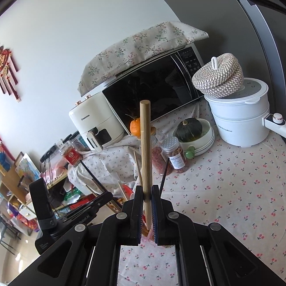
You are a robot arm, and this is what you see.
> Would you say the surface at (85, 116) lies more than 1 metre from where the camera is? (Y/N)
N
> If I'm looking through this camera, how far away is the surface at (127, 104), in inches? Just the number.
22.6
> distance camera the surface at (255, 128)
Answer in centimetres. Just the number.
30.1
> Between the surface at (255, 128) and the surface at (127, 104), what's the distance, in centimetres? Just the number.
50.1
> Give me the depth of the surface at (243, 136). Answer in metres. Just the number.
0.337
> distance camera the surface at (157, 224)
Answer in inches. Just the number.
2.9
